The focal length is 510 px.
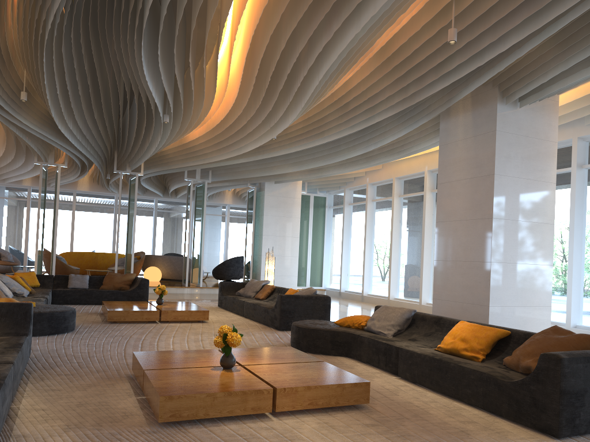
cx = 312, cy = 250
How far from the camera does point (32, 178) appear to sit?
19.5 meters

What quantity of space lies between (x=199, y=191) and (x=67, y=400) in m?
12.6

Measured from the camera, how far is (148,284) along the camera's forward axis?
11097 mm

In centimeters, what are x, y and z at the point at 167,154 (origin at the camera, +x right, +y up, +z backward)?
(-392, 260, -1383)

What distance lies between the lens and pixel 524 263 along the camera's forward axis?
7.49m

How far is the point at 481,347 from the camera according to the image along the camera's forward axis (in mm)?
4701

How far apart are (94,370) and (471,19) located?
5.21 metres

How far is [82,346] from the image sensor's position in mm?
6032

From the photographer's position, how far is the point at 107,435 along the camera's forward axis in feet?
10.4

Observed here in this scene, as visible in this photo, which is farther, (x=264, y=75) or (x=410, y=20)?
(x=264, y=75)

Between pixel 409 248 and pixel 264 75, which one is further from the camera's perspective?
pixel 409 248

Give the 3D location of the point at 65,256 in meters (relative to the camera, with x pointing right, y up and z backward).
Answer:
(-8.46, -0.22, -17.52)

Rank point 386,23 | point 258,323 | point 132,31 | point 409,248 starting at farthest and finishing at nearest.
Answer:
point 409,248 > point 258,323 > point 132,31 > point 386,23

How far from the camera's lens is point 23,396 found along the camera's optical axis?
12.9ft

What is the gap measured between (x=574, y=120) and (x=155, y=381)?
836cm

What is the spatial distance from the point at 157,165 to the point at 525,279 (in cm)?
1069

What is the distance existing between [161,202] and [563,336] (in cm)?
1999

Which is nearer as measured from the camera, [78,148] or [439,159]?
[439,159]

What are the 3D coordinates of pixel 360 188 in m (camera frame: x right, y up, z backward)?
(1.47, 1.92, -15.79)

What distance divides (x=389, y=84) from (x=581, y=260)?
15.1ft

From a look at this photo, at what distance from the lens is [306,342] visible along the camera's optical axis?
247 inches

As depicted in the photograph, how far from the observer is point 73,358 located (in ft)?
17.6

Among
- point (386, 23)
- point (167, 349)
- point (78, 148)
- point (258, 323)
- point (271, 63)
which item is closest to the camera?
point (386, 23)
